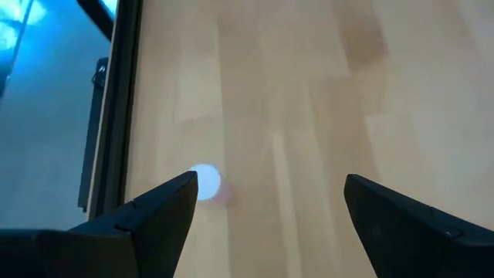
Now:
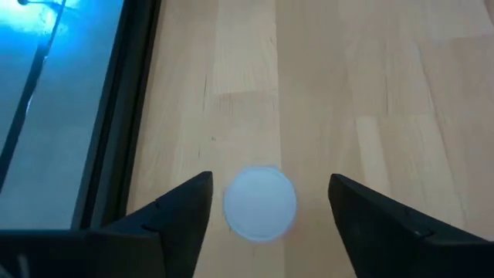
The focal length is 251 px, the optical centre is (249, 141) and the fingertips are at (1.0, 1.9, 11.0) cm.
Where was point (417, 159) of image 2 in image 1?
[305, 158]
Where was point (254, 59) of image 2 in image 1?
[206, 94]
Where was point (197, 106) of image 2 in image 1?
[168, 127]
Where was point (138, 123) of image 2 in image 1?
[128, 137]
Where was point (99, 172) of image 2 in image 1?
[106, 172]
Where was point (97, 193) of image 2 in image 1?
[106, 185]
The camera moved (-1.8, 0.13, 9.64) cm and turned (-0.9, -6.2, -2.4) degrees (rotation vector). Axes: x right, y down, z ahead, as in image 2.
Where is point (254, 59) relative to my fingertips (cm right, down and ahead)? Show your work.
Match in image 1: (206, 94)
Lens distortion: small
With the camera's turn undone = (206, 94) rotated by (0.9, 6.2, 2.4) degrees = (236, 89)
Parallax in y = 89 - 59 = 30 px
Pixels from centre = 89 - 141 = -52 px
Depth = (focal length × move down - pixels from centre × move ahead) / parallax = (251 × 0.13 - (-52) × 9.64) / 30 = (32.63 - (-501.28)) / 30 = 533.91 / 30 = 17.8 cm
Right of the camera = (x - centre x) × depth / focal length = (254 - 249) × 17.8 / 251 = 0.4 cm
Down from the camera = (y - centre y) × depth / focal length = (59 - 141) × 17.8 / 251 = -5.8 cm
Offset = (right, down, depth) - fingertips = (0.4, -5.8, 17.8) - (1.0, 1.9, 11.0) = (-0.6, -7.7, 6.8) cm
Between the fingers? no
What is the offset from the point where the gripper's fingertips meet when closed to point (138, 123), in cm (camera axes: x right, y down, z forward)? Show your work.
Match in image 1: (128, 137)
Lens distortion: small
With the camera's turn undone = (128, 137) rotated by (0.9, 6.2, 2.4) degrees = (160, 129)
Parallax in x = 160 - 138 = 22 px
Pixels from centre = 160 - 249 = -89 px
Depth = (focal length × move right - pixels from centre × move ahead) / parallax = (251 × (-1.8) - (-89) × 9.64) / 22 = (-451.8 - (-857.96)) / 22 = 406.16 / 22 = 18.5 cm
Right of the camera = (x - centre x) × depth / focal length = (138 - 249) × 18.5 / 251 = -8.2 cm
Down from the camera = (y - centre y) × depth / focal length = (123 - 141) × 18.5 / 251 = -1.3 cm
Offset = (right, down, depth) - fingertips = (-8.2, -1.3, 18.5) - (1.0, 1.9, 11.0) = (-9.2, -3.2, 7.5) cm
Between the fingers? no
